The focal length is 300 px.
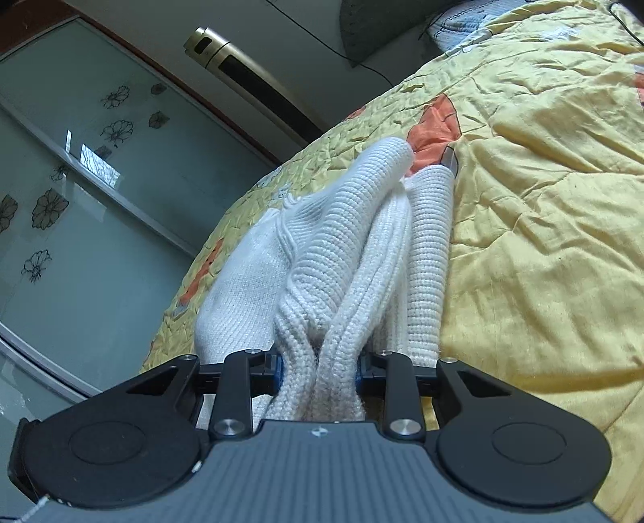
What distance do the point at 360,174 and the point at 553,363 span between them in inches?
5.53

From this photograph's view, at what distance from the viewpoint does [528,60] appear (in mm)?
230

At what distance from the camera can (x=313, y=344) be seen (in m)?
0.12

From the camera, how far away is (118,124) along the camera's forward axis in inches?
42.05

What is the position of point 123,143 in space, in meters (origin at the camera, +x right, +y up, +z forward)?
(-0.891, 0.579, 1.075)

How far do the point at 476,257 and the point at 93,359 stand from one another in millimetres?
1176

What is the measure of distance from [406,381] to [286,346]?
0.05 metres

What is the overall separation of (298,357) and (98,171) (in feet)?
4.37

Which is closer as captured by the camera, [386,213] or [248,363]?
[248,363]

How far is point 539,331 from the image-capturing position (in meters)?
0.11

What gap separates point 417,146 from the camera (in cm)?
30.6

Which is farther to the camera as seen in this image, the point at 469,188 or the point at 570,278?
the point at 469,188

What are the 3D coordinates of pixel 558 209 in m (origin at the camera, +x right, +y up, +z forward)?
(0.145, 0.036, 0.134)

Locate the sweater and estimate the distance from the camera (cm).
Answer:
(346, 250), 13.7 cm

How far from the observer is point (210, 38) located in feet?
2.50

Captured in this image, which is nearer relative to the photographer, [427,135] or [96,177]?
[427,135]

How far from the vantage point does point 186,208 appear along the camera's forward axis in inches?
49.12

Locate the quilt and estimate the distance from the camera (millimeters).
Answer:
[543, 242], 134 millimeters

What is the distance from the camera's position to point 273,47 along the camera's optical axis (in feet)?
3.61
